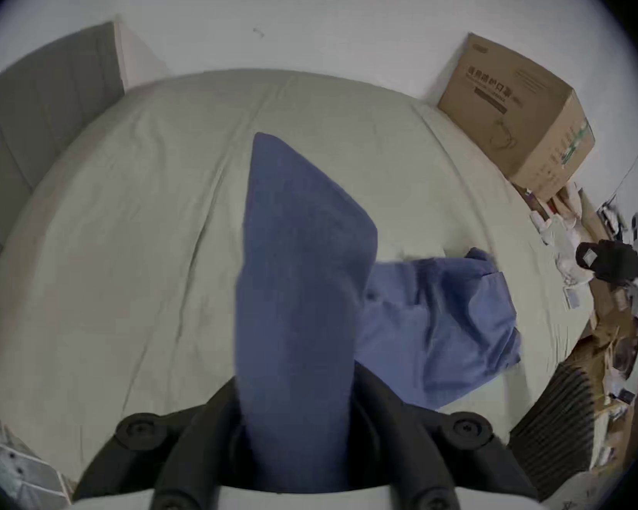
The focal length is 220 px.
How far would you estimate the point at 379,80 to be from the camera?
776 millimetres

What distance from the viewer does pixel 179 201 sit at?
0.247 m

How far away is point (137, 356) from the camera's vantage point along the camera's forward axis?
5.81 inches

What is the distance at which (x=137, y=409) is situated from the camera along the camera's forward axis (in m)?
0.122

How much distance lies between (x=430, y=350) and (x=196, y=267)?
0.269 meters

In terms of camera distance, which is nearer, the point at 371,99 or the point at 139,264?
the point at 139,264

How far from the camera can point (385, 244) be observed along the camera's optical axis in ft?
0.913

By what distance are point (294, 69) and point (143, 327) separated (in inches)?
39.38

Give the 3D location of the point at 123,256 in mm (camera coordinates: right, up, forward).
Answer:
(-231, -3, 191)

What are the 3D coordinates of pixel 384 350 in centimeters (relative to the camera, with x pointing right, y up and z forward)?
(6.7, -9.4, 20.0)

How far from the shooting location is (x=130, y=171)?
0.843ft

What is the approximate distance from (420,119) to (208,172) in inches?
28.40

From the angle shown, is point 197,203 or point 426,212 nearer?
point 197,203

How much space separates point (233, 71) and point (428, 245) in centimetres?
91.3

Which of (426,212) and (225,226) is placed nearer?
(225,226)

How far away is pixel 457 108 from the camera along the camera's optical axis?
77.1 cm

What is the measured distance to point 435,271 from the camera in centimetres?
25.1

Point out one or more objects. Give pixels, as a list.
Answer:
- shirt (301, 275)
